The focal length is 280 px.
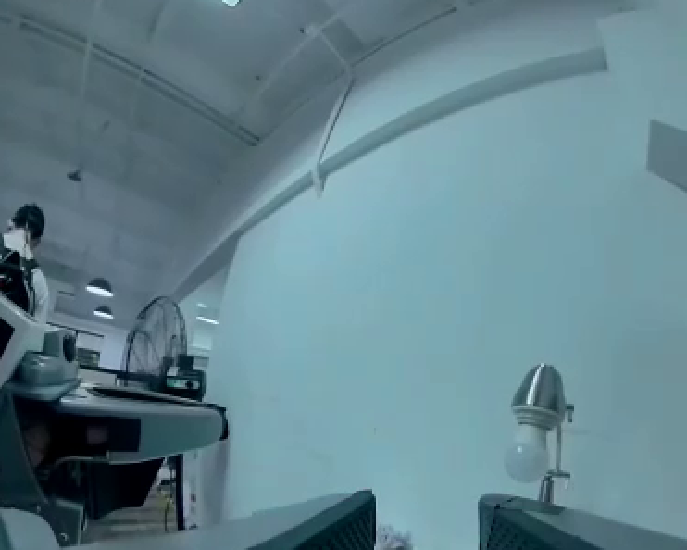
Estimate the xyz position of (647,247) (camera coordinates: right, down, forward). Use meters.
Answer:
(0.543, -0.098, 0.342)

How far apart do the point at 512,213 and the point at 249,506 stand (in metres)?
1.415

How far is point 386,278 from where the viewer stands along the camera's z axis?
0.818m

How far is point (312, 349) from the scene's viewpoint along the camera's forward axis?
3.143 ft

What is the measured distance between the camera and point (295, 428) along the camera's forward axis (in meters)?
0.870

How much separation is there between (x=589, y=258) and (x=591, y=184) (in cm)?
19.8

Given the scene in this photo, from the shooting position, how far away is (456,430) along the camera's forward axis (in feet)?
1.544

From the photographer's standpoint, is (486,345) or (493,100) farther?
(493,100)

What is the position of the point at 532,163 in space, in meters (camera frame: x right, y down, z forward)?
(0.452, -0.315, 0.619)

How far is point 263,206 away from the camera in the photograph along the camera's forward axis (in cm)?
181.1

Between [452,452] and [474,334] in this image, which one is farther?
[474,334]

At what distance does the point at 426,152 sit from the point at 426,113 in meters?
0.205

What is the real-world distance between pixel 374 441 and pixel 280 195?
1437mm

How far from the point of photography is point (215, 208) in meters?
3.175

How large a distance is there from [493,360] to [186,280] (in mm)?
3528

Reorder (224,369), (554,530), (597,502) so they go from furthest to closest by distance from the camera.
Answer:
(224,369) → (597,502) → (554,530)

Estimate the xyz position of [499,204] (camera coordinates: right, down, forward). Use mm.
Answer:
(370, -194, 641)

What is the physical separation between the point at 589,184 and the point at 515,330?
38.7 centimetres

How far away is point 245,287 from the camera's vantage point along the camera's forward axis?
1.683 metres

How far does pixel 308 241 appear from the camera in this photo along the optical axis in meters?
1.288

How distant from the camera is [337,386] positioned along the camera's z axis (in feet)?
2.588

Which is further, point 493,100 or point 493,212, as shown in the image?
point 493,100

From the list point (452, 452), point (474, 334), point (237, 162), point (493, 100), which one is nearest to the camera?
point (452, 452)
